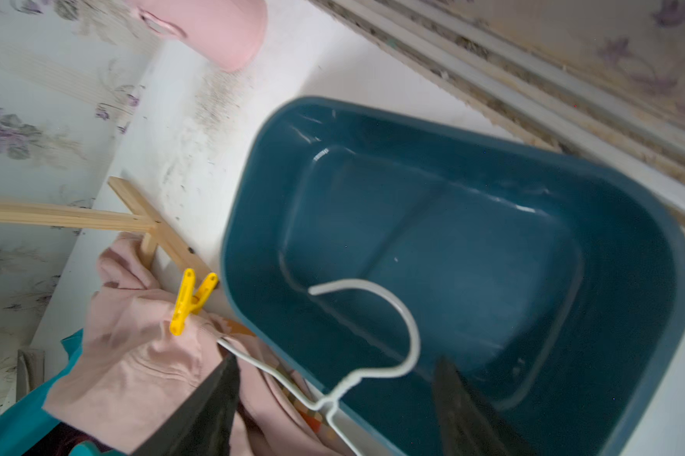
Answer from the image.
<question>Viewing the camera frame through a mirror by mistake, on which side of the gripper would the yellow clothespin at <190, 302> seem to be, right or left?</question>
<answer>right</answer>
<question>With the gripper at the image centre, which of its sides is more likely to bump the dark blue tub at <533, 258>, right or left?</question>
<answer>right</answer>
